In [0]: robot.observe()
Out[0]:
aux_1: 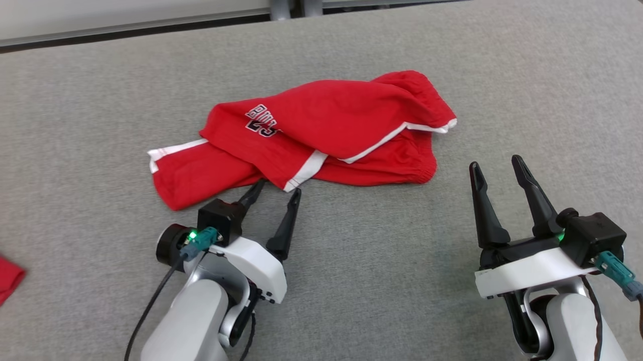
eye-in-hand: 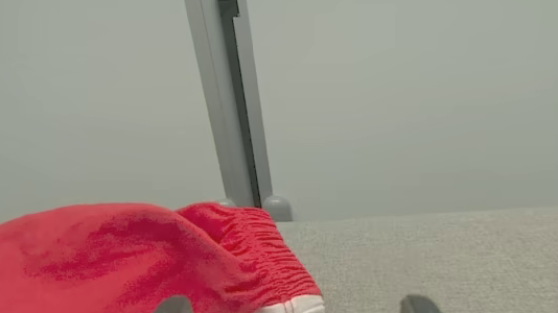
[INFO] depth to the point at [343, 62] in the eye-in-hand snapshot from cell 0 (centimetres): 64.6
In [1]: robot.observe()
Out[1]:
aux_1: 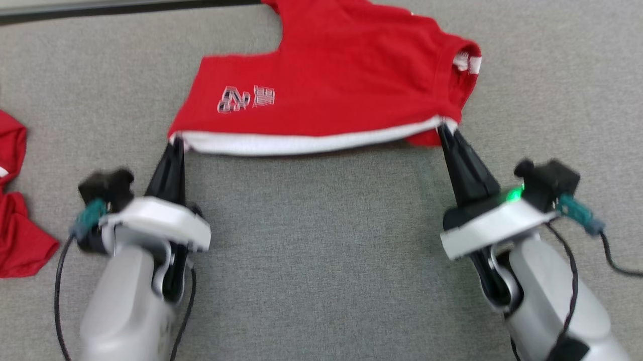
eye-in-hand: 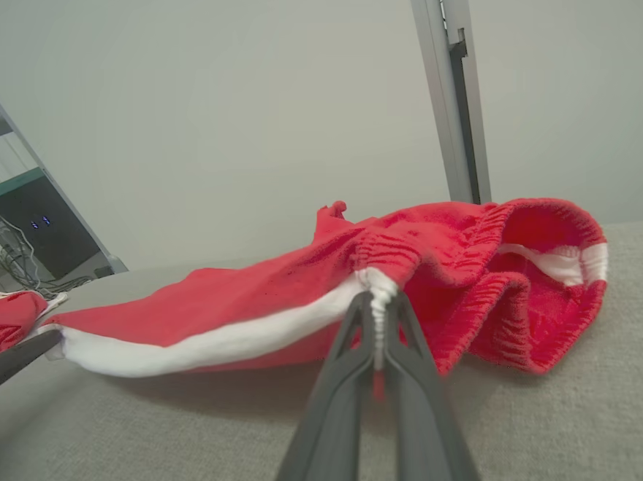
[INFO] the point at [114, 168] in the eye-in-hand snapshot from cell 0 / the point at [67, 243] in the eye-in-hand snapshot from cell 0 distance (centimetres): 52.8
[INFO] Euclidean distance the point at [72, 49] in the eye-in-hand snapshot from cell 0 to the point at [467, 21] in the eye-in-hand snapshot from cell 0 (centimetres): 46.8
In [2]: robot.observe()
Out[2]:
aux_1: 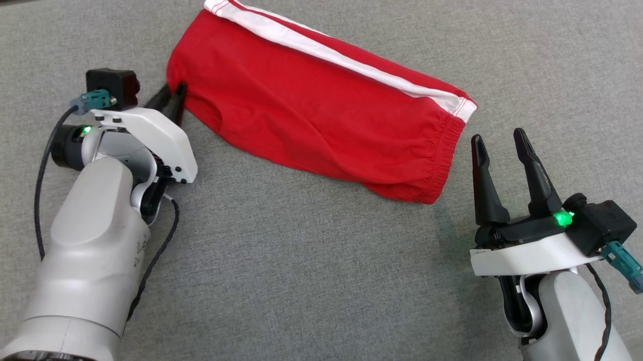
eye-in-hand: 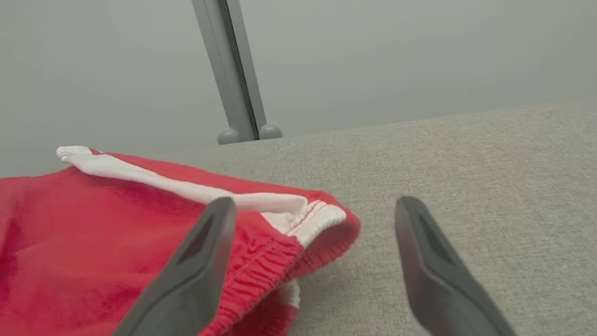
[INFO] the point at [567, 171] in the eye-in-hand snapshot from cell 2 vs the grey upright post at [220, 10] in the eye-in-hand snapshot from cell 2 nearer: point at [567, 171] in the eye-in-hand snapshot from cell 2
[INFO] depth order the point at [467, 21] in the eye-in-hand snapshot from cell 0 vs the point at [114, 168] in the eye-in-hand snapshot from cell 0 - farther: point at [114, 168] in the eye-in-hand snapshot from cell 0
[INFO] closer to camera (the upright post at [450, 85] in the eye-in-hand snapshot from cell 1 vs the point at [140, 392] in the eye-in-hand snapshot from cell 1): point at [140, 392] in the eye-in-hand snapshot from cell 1
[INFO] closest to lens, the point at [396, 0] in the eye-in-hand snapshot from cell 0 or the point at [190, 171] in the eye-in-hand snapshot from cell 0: point at [396, 0] in the eye-in-hand snapshot from cell 0
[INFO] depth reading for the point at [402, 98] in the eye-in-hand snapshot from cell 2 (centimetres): 65.9
